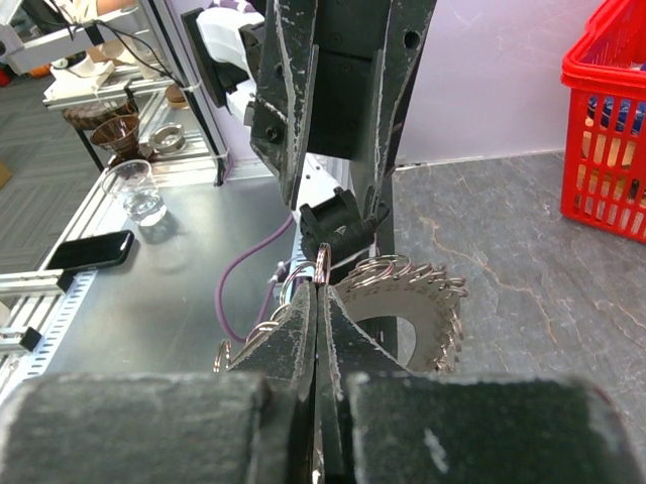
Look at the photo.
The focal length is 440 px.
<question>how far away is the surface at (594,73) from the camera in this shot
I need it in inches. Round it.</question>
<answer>~17 inches</answer>
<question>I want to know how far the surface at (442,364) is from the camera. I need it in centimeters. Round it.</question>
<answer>~23 centimeters</answer>
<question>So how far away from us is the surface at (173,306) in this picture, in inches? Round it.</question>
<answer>~26 inches</answer>
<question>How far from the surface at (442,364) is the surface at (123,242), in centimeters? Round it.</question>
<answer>~66 centimeters</answer>
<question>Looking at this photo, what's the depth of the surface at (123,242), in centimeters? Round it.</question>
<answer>~75 centimeters</answer>
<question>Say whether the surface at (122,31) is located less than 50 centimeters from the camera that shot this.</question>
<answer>no</answer>
